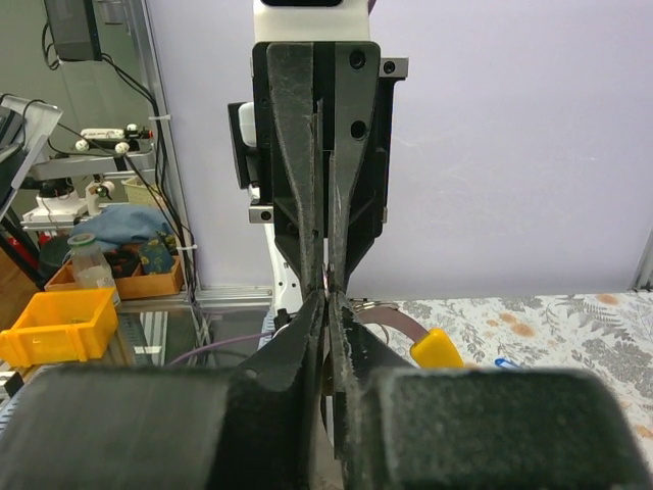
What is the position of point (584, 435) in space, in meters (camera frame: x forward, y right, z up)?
(0.031, 0.020, -0.014)

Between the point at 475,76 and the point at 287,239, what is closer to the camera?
the point at 287,239

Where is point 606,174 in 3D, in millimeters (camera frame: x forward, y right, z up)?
(801, 561, 153)

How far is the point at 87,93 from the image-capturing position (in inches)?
57.75

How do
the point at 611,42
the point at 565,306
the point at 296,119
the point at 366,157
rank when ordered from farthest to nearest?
the point at 565,306 > the point at 611,42 > the point at 366,157 > the point at 296,119

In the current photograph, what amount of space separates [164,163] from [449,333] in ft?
2.029

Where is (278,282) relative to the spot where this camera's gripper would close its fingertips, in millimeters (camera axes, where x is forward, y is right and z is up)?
(392, -70, -26)

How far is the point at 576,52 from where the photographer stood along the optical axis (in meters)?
0.699

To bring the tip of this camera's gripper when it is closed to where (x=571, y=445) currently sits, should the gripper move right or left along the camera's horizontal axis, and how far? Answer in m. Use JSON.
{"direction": "right", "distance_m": 0.019}

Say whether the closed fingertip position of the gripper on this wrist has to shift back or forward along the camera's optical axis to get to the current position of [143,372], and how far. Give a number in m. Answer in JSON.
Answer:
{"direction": "back", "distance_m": 0.114}

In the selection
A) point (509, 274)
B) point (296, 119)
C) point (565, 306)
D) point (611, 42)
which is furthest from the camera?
point (509, 274)

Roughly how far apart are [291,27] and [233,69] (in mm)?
571

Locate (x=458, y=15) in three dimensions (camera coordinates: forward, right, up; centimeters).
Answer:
(66.8, 21.7, 39.5)

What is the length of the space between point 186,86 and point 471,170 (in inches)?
22.02

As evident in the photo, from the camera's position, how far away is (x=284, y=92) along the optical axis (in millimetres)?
181

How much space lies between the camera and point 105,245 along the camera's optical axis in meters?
0.934

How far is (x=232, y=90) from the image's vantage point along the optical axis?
70.9 cm

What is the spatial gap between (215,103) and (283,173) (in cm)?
58.8

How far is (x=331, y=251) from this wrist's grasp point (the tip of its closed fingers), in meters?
0.020

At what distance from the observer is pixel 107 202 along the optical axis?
4.151 feet

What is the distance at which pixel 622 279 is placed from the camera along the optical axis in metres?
0.916

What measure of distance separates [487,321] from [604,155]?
405 millimetres

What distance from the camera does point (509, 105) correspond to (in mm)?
737

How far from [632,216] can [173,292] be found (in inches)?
39.24

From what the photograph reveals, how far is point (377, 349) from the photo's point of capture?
9.1 cm

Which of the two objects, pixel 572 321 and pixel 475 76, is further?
pixel 572 321

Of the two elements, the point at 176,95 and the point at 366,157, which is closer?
the point at 366,157
